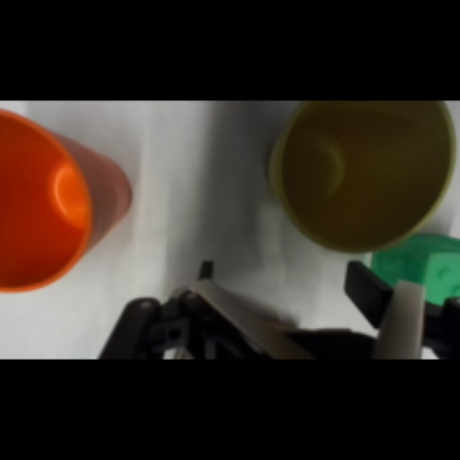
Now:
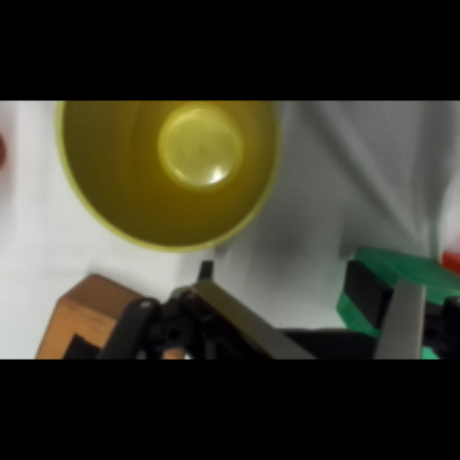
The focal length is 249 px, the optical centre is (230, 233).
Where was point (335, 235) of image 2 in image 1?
out of view
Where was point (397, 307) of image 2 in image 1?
on the gripper
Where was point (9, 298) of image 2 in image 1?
hidden
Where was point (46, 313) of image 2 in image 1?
hidden
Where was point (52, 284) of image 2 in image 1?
hidden
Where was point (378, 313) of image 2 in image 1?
on the gripper
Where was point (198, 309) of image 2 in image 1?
on the gripper
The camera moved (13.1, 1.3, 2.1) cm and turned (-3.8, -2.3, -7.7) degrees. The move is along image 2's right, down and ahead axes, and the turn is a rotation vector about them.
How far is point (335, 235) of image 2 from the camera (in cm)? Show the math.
Same point in image 1: out of view, so can't triangulate
Estimated depth ≈ 17.9 cm
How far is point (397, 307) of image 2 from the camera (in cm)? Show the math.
Same point in image 1: it moves with the camera, so can't triangulate
Estimated depth ≈ 9.0 cm
